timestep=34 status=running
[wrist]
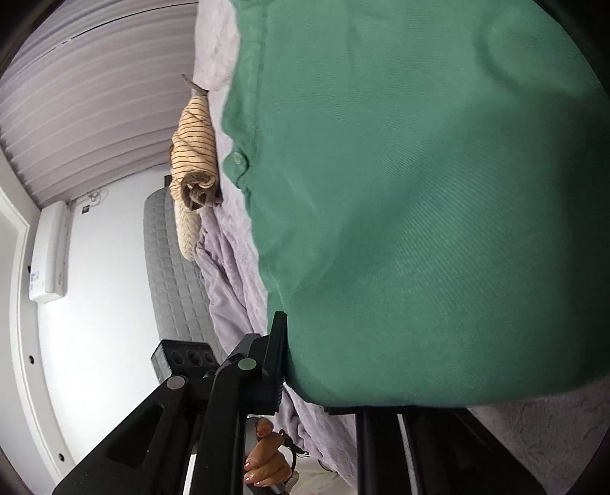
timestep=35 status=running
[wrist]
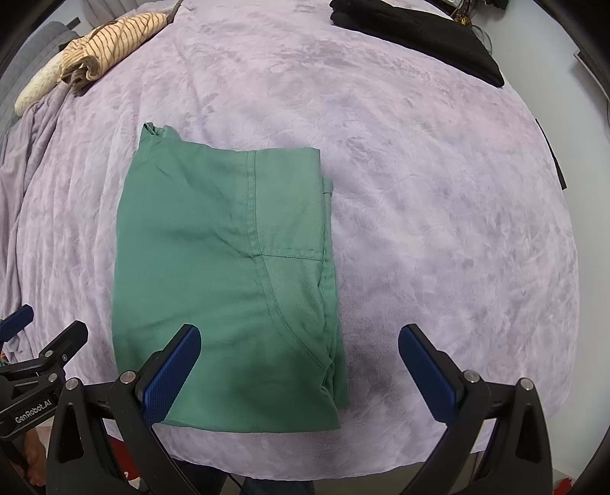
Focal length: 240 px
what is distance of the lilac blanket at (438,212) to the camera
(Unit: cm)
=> 23.1
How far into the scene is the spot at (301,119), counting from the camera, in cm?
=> 25.1
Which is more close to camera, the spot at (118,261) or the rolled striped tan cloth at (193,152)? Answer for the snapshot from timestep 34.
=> rolled striped tan cloth at (193,152)
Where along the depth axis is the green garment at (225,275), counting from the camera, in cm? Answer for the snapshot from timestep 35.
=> 18.5
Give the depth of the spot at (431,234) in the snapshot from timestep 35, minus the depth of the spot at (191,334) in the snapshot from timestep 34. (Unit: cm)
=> -83.5
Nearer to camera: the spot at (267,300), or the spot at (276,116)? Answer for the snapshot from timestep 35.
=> spot at (267,300)
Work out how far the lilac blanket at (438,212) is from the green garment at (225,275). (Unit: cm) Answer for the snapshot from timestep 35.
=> 23.4
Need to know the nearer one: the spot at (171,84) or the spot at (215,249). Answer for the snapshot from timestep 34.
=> spot at (215,249)
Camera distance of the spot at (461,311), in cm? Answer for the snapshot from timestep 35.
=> 21.1
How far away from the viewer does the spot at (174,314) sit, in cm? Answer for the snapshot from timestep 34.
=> 110.4
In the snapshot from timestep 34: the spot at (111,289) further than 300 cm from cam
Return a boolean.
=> False
